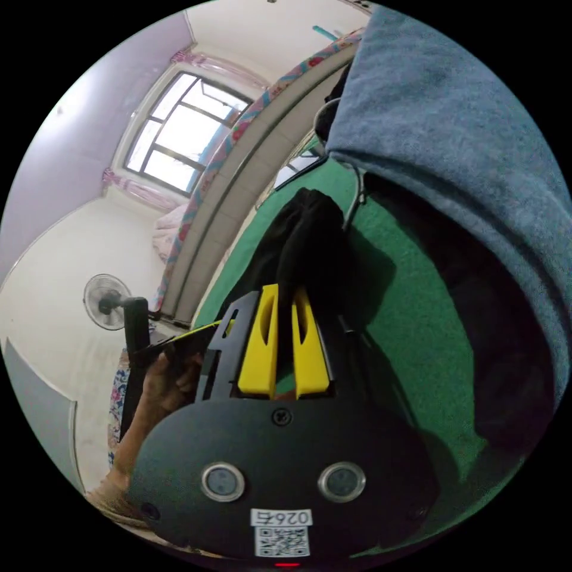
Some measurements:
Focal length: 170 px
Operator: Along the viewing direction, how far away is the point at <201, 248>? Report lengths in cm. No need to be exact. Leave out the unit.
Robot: 149
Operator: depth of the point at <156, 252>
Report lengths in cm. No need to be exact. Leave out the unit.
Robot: 241
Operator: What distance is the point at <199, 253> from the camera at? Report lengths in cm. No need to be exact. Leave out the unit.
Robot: 151
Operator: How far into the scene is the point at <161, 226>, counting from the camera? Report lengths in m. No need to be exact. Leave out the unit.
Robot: 2.23
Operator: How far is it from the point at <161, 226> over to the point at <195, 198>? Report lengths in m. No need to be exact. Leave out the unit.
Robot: 1.76
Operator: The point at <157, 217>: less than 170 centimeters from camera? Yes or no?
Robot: No
